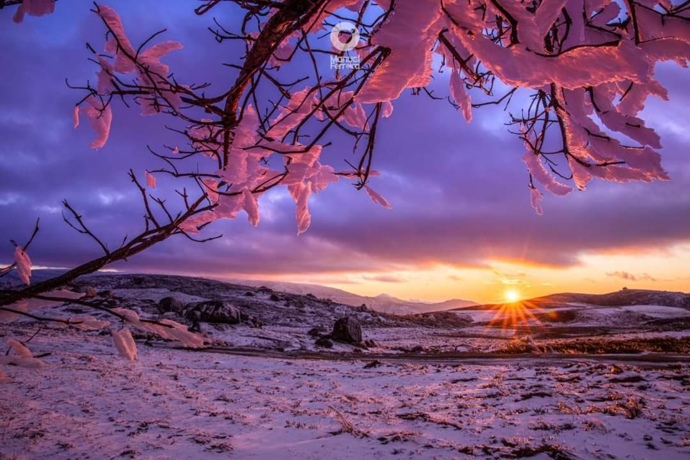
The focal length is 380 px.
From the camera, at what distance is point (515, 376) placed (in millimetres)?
7254

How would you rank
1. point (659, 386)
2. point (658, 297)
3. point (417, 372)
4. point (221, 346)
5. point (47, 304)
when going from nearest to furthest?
point (47, 304), point (659, 386), point (417, 372), point (221, 346), point (658, 297)

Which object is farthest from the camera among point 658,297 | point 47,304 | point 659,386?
point 658,297

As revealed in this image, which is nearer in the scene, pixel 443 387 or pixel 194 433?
pixel 194 433

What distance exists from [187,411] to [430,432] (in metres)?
3.13

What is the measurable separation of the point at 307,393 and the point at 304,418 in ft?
6.26

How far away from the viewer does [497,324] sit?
42.2m

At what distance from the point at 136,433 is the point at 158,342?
1137 cm

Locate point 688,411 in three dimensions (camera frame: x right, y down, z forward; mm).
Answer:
(3587, 1894, 3971)

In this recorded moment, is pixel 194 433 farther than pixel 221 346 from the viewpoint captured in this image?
No

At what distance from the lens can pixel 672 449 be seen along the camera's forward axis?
9.76 feet

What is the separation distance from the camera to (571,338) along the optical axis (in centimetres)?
2344

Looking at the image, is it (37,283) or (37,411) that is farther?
(37,411)

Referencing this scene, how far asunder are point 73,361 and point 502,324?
42182 mm

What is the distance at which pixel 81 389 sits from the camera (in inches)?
227

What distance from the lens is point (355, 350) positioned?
15.4 metres

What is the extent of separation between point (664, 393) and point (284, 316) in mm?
25059

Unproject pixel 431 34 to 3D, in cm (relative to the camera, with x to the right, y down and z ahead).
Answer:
(12, -28, 54)

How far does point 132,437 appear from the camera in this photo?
12.7 feet

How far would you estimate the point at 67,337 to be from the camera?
12.7 metres

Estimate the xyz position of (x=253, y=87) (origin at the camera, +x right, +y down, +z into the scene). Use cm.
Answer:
(-31, -48, 128)

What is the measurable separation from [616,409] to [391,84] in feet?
16.5

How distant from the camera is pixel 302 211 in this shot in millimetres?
1271
